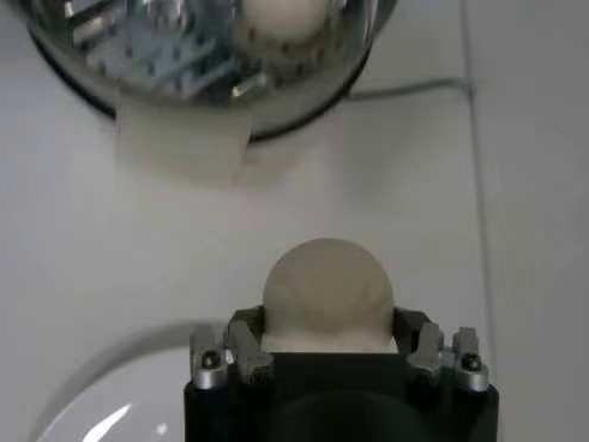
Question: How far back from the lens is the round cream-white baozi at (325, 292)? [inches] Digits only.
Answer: 8.4

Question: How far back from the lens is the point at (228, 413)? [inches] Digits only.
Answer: 5.2

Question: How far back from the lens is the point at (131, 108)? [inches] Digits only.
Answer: 10.2

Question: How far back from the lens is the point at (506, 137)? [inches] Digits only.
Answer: 18.8

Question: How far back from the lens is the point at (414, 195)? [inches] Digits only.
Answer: 19.7

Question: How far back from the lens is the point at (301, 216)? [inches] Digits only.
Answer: 18.5

